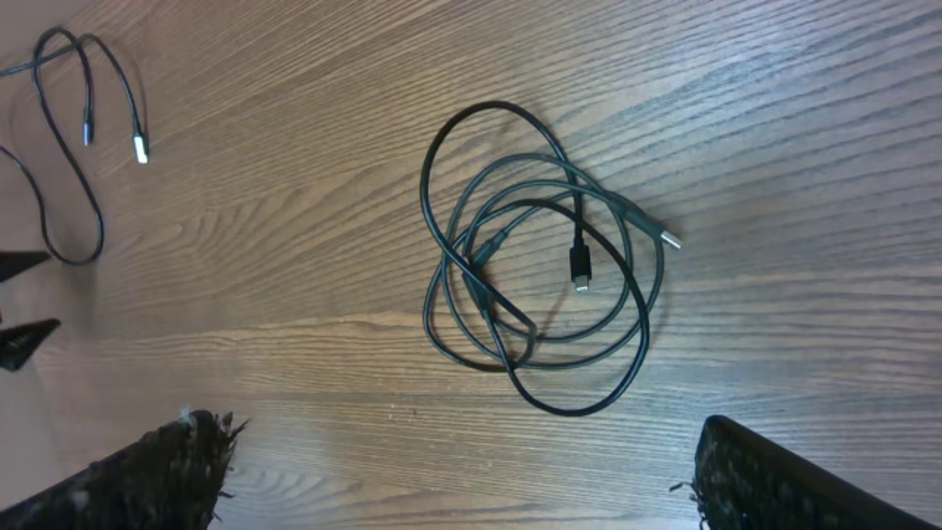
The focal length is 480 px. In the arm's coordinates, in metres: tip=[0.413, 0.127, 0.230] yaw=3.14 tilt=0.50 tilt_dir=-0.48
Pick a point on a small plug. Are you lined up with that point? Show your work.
Small plug: pixel (580, 258)
Where the gripper would land: (631, 251)
Offset right in the picture ≈ -0.029 m
Offset up in the picture ≈ -0.005 m
Picture right, in the arm's axes = (cos(yaw), sin(yaw)) = (cos(3.14), sin(3.14)) = (-1.000, 0.002)
Picture up, in the arm's axes = (-sin(yaw), cos(yaw)) = (-0.002, -1.000)
Move = offset right × picture right + offset up × picture up = -0.029 × (-1.000, 0.002) + (-0.005) × (-0.002, -1.000) = (0.029, 0.005) m
Target = tip + move = (0.413, 0.127) + (0.029, 0.005) = (0.442, 0.132) m
Length of the move = √(0.029² + 0.005²) = 0.029 m
Lined up (within 0.02 m)? 0.029 ≥ 0.02, so no
